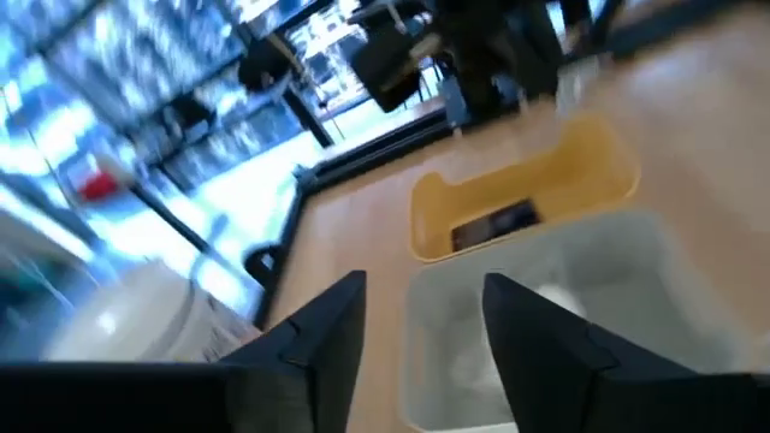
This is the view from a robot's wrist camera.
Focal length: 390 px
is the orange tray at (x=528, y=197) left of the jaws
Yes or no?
No.
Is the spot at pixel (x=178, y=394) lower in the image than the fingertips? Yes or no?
Yes.
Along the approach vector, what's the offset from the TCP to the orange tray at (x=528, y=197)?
That'd be 33.5 cm.
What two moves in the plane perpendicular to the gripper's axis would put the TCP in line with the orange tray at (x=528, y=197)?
The gripper should go 15.0 cm to the right and 7.3 cm down.
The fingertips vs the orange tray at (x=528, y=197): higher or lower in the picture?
In the picture, the fingertips appear lower than the orange tray at (x=528, y=197).
